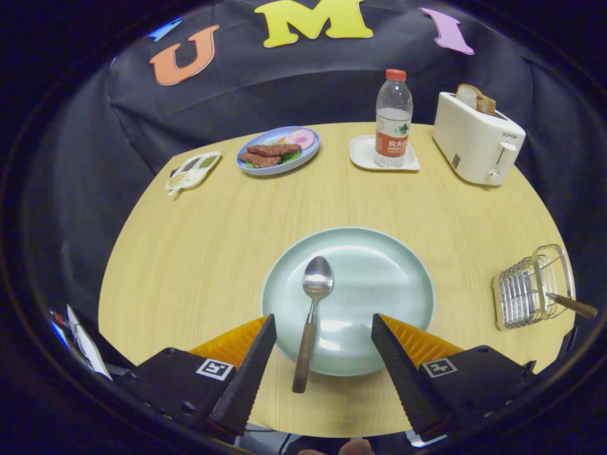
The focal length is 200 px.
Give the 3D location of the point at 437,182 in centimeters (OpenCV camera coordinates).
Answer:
(25.8, -10.3, 32.5)

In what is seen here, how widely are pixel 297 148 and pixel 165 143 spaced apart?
711 mm

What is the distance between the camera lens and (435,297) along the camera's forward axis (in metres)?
0.203

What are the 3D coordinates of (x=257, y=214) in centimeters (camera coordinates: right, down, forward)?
(-8.5, -2.7, 36.5)

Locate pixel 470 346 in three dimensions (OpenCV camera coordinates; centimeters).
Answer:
(20.4, 17.4, 14.1)

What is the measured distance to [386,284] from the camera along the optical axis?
22.9cm

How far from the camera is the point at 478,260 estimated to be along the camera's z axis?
21.2 centimetres

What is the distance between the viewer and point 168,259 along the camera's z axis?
0.344 metres

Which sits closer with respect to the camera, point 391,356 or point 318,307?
point 391,356

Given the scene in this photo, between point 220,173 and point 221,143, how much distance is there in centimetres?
23.1

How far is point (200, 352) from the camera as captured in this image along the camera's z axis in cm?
7.8

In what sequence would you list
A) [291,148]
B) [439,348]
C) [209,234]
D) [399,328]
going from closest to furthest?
[439,348] → [399,328] → [209,234] → [291,148]

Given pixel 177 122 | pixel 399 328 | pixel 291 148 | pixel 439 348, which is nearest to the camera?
pixel 439 348

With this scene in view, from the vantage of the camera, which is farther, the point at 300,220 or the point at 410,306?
the point at 300,220

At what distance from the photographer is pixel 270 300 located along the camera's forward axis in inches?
9.28

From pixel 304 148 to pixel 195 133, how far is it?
546 millimetres

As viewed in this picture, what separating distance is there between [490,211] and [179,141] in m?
1.074

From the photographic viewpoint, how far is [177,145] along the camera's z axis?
2.321ft

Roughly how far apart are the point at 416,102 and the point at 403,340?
2.562 ft

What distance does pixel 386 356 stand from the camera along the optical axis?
0.306ft

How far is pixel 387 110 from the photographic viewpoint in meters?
0.255

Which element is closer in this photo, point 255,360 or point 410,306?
point 255,360

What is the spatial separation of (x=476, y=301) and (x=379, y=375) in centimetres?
16.9
